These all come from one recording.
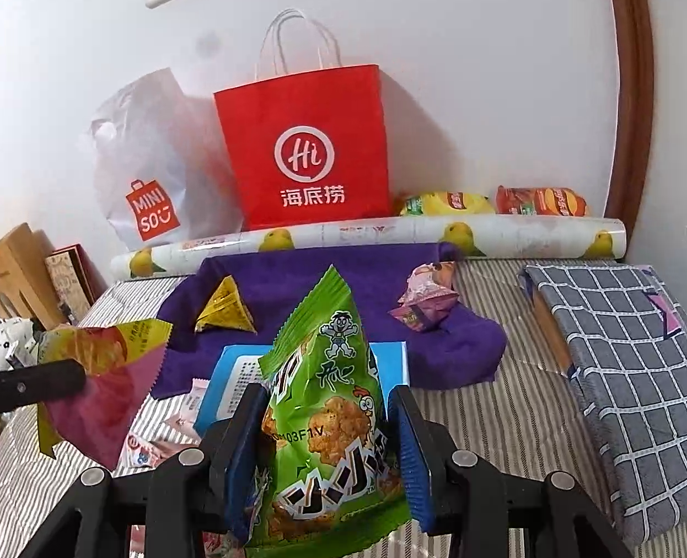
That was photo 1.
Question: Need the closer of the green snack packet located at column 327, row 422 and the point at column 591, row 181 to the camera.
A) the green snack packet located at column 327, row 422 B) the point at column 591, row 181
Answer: A)

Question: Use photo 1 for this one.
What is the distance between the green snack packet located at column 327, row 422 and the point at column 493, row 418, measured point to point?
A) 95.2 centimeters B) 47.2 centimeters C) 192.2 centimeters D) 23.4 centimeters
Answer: D)

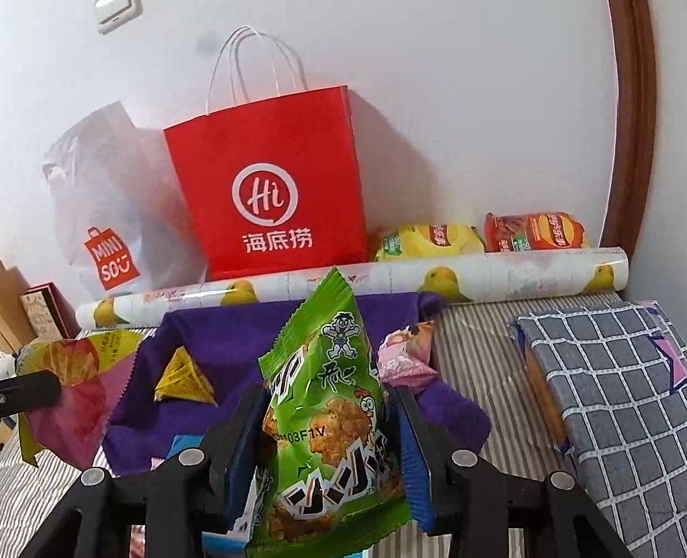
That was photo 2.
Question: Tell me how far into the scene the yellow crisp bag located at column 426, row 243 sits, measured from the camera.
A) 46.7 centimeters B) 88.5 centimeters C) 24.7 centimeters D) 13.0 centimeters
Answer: A)

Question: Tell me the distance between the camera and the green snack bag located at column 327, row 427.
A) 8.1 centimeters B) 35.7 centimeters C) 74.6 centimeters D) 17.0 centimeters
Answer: A)

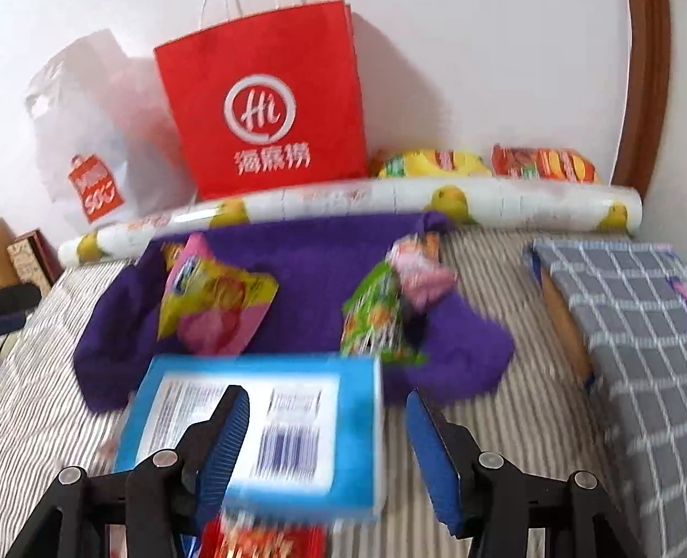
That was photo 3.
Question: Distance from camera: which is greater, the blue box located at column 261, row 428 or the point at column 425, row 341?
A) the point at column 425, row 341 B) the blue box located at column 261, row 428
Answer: A)

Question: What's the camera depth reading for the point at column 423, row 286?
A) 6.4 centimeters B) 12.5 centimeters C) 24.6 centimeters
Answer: C)

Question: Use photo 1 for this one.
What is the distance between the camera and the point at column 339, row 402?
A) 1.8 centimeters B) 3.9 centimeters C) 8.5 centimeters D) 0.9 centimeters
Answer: C)

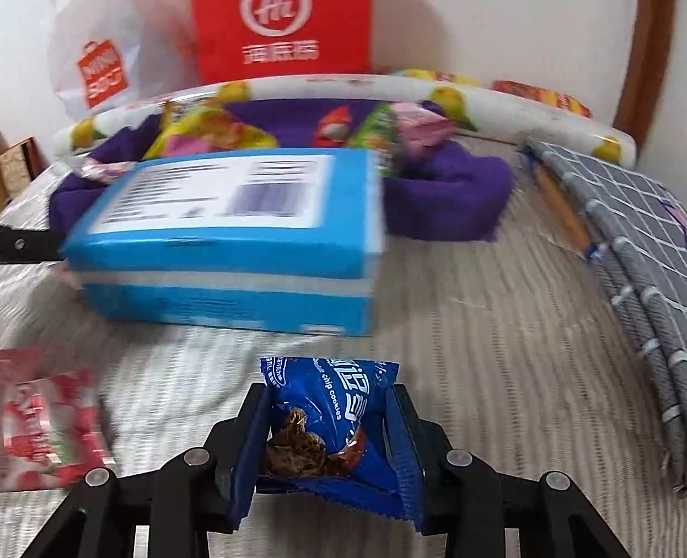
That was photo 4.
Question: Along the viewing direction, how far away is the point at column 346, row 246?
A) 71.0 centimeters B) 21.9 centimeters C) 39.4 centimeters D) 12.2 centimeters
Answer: D)

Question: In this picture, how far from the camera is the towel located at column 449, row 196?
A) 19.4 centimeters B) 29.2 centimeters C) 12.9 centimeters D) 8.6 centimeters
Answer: A)

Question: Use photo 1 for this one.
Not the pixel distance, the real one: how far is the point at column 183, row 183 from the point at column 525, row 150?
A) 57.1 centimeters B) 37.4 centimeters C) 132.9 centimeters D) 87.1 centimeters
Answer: A)

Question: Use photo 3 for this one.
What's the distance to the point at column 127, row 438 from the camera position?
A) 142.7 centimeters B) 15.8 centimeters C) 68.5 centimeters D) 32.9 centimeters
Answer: B)

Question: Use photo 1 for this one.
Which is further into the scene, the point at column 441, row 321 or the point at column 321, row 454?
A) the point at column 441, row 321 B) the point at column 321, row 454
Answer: A)

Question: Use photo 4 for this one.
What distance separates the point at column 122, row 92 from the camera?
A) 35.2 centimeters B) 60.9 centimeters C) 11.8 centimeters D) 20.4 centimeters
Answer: A)

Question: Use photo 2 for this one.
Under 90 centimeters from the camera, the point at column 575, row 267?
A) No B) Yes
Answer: B)

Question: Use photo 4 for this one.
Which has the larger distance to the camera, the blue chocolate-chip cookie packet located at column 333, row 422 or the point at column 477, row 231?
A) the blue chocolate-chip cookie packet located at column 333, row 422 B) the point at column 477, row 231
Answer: B)

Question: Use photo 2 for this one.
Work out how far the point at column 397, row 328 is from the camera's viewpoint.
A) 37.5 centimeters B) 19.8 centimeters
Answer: A)

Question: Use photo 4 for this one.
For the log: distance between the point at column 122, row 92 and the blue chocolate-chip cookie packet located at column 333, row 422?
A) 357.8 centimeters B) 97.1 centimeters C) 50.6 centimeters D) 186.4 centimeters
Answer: C)

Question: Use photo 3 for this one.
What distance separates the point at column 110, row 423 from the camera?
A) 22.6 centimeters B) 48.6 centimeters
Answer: A)

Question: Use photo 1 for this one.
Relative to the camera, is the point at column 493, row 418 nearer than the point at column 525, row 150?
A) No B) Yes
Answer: B)

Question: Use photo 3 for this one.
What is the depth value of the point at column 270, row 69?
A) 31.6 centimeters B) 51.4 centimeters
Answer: A)

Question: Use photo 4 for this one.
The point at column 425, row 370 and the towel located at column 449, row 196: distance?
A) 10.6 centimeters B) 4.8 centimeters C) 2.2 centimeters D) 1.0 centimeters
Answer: A)

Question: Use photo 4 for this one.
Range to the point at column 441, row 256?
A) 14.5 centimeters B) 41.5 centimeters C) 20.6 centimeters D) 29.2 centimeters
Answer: C)

